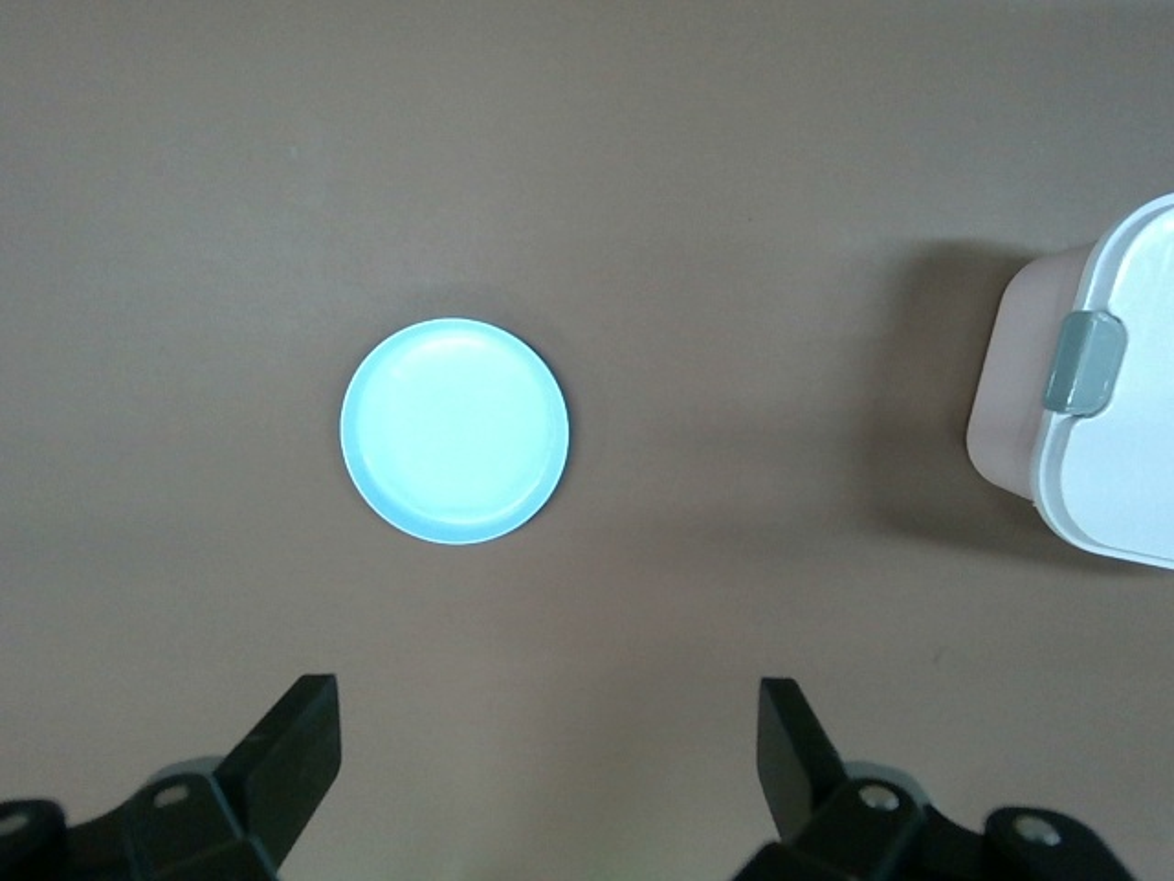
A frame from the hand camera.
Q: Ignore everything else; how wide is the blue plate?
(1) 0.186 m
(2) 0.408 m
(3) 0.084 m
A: 1
